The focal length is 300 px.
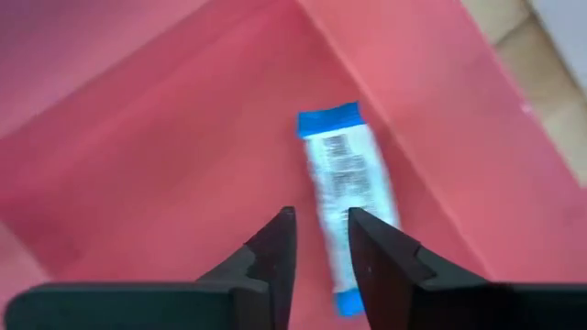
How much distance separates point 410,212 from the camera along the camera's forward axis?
149mm

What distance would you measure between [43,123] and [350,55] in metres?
0.144

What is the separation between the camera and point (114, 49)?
0.131 meters

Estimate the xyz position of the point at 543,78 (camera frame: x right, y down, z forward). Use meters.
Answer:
(0.132, -0.048, 0.157)

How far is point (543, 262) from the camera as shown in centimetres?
15.8

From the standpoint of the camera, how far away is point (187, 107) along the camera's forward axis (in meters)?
0.137

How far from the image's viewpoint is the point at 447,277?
59mm

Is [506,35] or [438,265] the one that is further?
[506,35]

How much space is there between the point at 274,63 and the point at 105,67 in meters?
0.076

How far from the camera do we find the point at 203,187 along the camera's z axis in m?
0.138

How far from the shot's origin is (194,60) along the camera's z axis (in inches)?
5.38

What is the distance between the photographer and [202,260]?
0.454 ft

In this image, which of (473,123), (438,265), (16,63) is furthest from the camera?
(473,123)

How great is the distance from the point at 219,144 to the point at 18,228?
9.5cm

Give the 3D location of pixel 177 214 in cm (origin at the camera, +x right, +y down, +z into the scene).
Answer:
(-5.5, 2.1, 13.7)

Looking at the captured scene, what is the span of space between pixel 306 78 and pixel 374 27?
44 mm

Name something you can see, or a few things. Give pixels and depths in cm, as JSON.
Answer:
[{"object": "blue bar", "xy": [344, 196], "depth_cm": 13.0}]

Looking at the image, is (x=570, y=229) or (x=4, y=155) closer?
(x=4, y=155)
